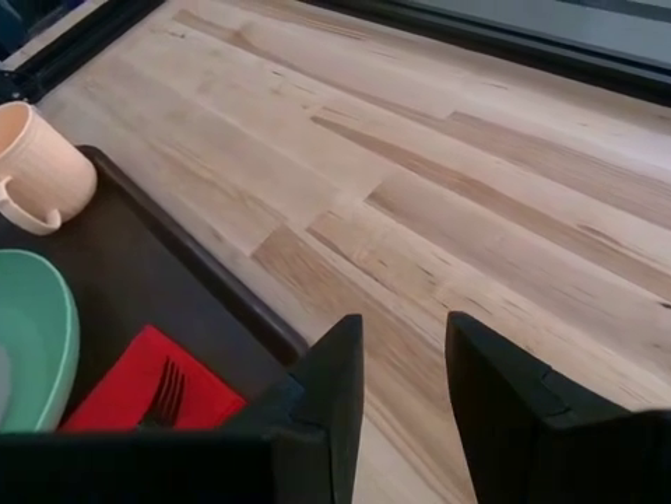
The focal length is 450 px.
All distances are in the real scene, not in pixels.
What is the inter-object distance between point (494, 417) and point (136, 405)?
299 mm

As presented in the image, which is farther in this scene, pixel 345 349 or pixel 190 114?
pixel 190 114

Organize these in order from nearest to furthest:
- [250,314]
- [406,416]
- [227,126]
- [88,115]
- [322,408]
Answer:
[322,408], [406,416], [250,314], [227,126], [88,115]

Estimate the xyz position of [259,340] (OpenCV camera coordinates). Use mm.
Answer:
(-52, 61, 313)

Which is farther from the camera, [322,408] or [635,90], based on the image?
[635,90]

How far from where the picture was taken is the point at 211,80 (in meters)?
0.517

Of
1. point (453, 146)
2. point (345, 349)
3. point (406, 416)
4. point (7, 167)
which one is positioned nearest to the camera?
point (345, 349)

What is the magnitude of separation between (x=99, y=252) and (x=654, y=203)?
437mm

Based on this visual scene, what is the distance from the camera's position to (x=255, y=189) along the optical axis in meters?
0.400

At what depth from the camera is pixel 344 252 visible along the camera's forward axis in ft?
1.096

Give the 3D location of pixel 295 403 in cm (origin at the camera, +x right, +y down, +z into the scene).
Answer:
(-0.6, 2.1, 6.4)

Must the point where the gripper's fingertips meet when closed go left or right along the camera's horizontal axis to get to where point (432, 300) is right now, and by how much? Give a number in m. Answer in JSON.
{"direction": "right", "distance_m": 0.047}

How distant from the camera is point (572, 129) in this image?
0.327 m

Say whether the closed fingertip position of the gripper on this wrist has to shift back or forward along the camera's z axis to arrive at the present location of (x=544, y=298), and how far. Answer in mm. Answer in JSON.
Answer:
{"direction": "forward", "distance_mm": 160}

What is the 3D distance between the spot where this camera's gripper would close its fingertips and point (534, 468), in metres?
0.052

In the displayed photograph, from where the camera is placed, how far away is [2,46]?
0.754 m

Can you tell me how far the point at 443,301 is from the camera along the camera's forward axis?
0.947 ft

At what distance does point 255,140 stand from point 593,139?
0.290 meters

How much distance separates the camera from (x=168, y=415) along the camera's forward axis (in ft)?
0.983

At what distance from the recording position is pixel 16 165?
1.270 feet

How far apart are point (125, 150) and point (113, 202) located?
8.0cm

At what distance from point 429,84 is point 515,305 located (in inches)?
8.89

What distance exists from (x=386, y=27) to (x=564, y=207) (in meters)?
0.286

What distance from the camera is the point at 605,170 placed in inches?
11.83

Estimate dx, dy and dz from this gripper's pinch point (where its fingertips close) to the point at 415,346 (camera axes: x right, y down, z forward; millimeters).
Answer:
(34, 40, 171)

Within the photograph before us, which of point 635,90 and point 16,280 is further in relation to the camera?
point 16,280

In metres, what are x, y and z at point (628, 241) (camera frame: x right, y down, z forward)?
(0.181, -0.006, 0.270)
